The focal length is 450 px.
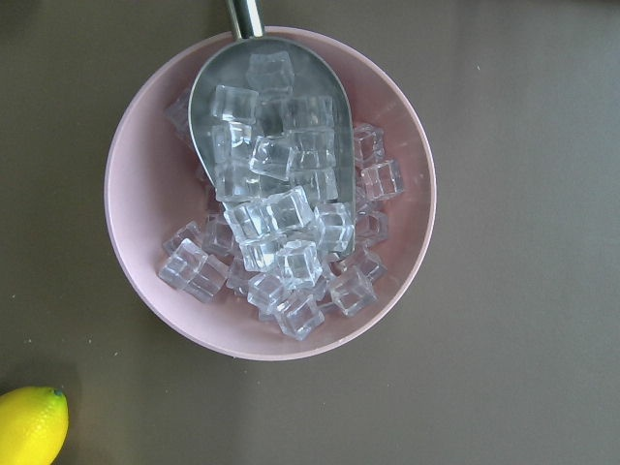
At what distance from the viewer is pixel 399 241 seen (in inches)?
11.96

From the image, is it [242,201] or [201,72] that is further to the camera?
[242,201]

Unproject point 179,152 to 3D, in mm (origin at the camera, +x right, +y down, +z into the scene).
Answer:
(-95, -56, 322)

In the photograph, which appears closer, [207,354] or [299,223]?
[299,223]

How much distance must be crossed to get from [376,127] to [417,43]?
0.328ft

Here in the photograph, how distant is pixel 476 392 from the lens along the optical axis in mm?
368

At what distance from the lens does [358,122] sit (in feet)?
1.05

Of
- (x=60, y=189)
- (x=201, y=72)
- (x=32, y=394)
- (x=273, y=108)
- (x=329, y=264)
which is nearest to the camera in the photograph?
(x=201, y=72)

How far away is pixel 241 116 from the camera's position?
27.6 cm

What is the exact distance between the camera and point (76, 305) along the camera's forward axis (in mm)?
371

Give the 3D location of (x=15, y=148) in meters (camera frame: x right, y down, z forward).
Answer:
(-0.242, -0.068, 0.367)

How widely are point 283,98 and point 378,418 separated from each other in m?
0.27

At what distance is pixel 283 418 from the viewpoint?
1.220ft

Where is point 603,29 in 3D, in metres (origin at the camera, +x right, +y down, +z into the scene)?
(0.232, -0.160, 0.354)

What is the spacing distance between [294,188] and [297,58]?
0.07 meters

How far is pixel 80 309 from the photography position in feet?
1.22

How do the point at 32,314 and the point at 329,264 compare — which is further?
the point at 32,314

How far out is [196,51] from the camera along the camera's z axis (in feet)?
0.86

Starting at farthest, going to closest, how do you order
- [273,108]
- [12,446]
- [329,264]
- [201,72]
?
[12,446] → [329,264] → [273,108] → [201,72]

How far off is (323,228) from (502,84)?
20.3cm

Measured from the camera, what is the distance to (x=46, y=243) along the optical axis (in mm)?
370

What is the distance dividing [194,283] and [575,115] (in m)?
0.32

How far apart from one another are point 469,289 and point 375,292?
11.3 cm
